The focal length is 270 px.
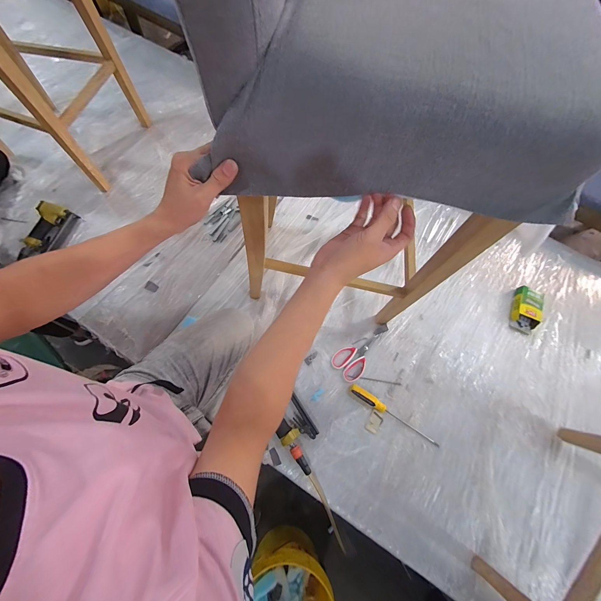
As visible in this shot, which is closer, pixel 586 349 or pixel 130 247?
pixel 130 247

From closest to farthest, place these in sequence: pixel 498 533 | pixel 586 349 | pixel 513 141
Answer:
pixel 513 141 → pixel 498 533 → pixel 586 349

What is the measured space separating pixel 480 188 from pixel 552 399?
2.856 feet

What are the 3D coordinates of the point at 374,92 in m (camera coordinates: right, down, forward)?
(0.069, -0.195, 0.253)

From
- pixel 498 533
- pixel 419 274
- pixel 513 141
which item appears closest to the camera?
pixel 513 141

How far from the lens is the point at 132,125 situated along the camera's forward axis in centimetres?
112.2

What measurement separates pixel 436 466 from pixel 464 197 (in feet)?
2.476

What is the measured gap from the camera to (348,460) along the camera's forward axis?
74.7cm

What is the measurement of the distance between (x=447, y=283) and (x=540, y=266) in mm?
360

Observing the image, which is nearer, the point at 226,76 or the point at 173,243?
the point at 226,76

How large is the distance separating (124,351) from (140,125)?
94.9 cm

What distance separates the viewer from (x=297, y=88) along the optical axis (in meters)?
0.263

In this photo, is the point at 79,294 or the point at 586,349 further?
the point at 586,349

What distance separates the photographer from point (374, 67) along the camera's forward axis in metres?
0.253

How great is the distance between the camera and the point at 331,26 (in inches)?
10.07

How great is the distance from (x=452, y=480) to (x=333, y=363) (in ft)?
1.481

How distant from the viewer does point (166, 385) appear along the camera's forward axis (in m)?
0.561

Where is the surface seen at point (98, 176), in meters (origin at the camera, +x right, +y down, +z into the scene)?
(-0.721, -0.442, 0.966)

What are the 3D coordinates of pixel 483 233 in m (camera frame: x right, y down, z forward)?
(0.273, -0.100, 0.404)

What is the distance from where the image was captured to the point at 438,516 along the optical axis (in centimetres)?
72.6

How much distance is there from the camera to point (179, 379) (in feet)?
1.956

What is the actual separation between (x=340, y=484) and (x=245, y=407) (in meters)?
0.557

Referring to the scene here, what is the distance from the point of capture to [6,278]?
1.053 feet
